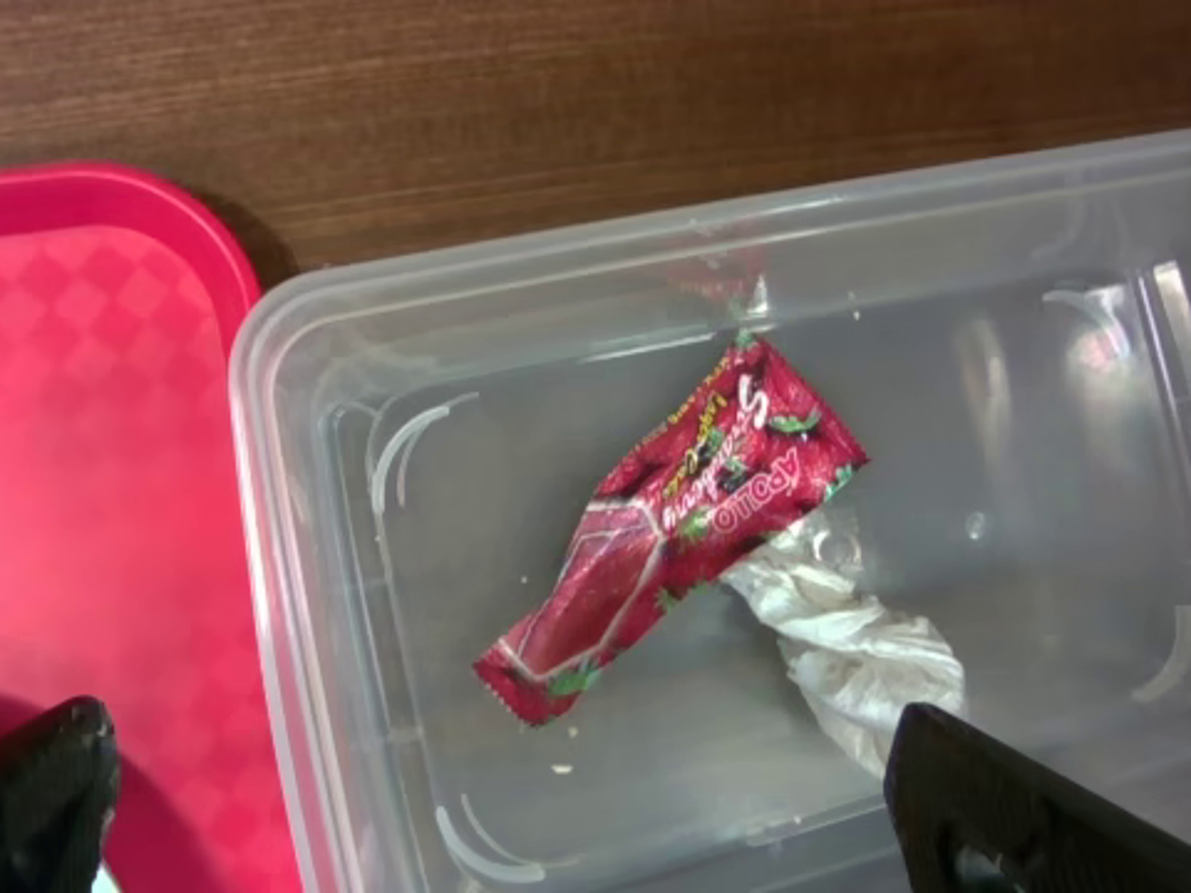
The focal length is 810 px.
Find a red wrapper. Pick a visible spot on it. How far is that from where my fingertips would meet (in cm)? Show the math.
Where the fingertips would meet: pixel (499, 739), depth ≈ 9.5 cm
Red wrapper: pixel (671, 534), depth ≈ 24.2 cm
Forward = object depth - fingertip depth = 24.2 - 9.5 = 14.7 cm
Right of the fingertips ≈ 5.1 cm
Down from the fingertips ≈ -0.7 cm
Total distance = √(forward² + right² + down²) = √(14.7² + 5.1² + (-0.7)²) = 15.6 cm
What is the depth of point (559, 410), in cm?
25.7
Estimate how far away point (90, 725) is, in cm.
9.0
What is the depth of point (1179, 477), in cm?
29.4
